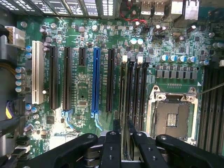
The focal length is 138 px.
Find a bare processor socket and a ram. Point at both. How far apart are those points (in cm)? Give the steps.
Bare processor socket: pixel (173, 117), depth ≈ 20.6 cm
Ram: pixel (123, 105), depth ≈ 20.2 cm
Offset across the image ≈ 7.9 cm
Depth offset = 20.6 - 20.2 = 0.4 cm
Straight-line distance = √(offset across the image² + depth offset²) = √(7.9² + 0.4²) = 7.9 cm
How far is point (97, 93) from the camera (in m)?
0.196
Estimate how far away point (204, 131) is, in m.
0.210
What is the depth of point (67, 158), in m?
0.082
